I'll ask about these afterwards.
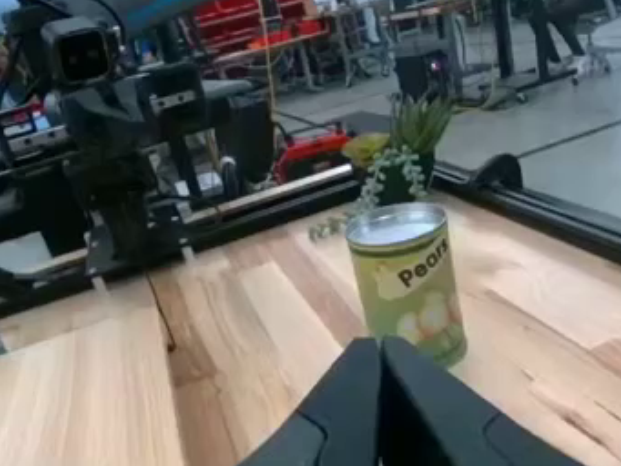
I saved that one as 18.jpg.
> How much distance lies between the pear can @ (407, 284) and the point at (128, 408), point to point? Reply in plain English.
A string stretched from the pear can @ (407, 284) to the point at (128, 408) would measure 197 millimeters.
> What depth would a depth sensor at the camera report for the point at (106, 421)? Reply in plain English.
Relative to the camera, the point at (106, 421) sits at a depth of 376 millimeters.
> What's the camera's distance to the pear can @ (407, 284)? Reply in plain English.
Relative to the camera, the pear can @ (407, 284) sits at a depth of 374 millimeters.
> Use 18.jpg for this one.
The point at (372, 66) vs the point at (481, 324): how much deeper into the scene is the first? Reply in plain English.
With the point at (481, 324) set to zero depth, the point at (372, 66) sits at 3965 millimeters.
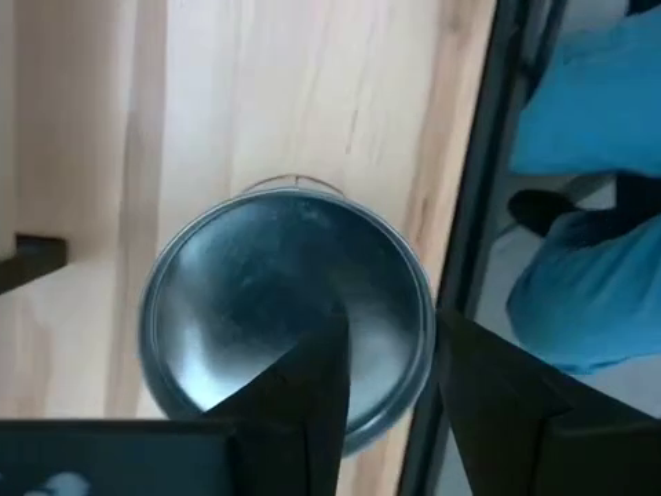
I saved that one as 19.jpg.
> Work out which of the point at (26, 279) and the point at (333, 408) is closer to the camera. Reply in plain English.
The nearer to the camera, of the point at (26, 279) and the point at (333, 408), is the point at (333, 408).
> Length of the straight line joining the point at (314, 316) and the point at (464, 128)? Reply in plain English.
The distance of the point at (314, 316) from the point at (464, 128) is about 117 millimeters.
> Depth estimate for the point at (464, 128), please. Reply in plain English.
From the lens, the point at (464, 128) is about 194 millimeters away.
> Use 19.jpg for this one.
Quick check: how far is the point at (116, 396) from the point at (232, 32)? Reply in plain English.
The distance of the point at (116, 396) from the point at (232, 32) is about 164 millimeters.
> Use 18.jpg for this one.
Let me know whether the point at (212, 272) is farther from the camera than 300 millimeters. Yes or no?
yes
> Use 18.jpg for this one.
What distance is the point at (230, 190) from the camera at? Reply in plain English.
Along the camera's viewing axis, the point at (230, 190) is 776 millimeters out.
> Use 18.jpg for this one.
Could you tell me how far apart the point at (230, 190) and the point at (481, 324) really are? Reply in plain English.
The segment joining the point at (230, 190) and the point at (481, 324) has a length of 427 millimeters.
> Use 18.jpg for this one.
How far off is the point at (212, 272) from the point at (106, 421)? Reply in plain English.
The distance of the point at (106, 421) from the point at (212, 272) is about 301 millimeters.
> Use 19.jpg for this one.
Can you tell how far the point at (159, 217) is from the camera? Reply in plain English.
Looking through the camera, the point at (159, 217) is about 189 millimeters away.
